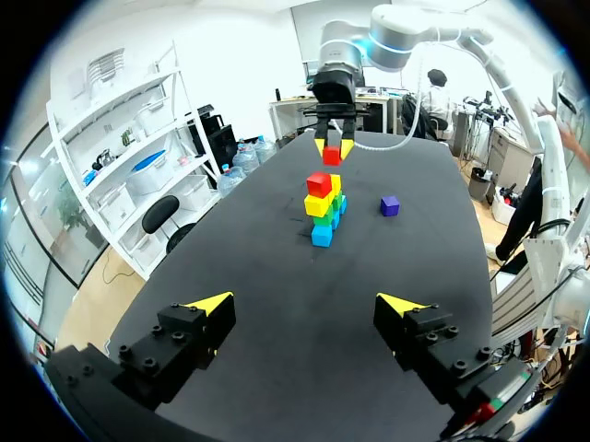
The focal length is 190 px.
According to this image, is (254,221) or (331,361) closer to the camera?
(331,361)

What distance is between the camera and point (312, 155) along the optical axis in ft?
2.18

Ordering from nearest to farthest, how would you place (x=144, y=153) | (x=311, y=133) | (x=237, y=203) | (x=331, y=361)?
(x=331, y=361) < (x=237, y=203) < (x=311, y=133) < (x=144, y=153)

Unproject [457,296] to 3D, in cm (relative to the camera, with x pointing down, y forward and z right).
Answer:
(11.7, 22.6, 25.0)

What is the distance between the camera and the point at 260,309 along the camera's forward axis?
28.2cm

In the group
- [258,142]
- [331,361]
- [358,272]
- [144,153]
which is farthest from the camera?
[258,142]

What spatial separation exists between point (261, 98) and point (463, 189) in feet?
9.56

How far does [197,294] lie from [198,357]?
314 millimetres

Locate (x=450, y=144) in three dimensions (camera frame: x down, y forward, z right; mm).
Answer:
(-1218, 2107, 2196)

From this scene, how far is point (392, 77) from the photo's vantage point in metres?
2.03

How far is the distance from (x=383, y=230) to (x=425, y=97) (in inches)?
76.60

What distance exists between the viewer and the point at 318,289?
29.5 centimetres

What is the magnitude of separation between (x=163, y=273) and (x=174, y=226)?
4.834 feet

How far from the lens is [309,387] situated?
18.5 cm

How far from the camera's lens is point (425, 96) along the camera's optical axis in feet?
4.39

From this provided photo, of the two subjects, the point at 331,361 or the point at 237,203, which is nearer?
the point at 331,361

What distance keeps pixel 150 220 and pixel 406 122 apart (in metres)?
1.83

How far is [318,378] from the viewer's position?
193 mm

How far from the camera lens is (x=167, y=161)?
1180 millimetres

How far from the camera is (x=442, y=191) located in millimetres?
420

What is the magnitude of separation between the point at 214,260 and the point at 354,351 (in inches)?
12.43

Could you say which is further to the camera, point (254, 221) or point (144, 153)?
point (144, 153)

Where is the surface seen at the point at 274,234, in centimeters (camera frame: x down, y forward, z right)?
(1.9, 40.2, -6.2)
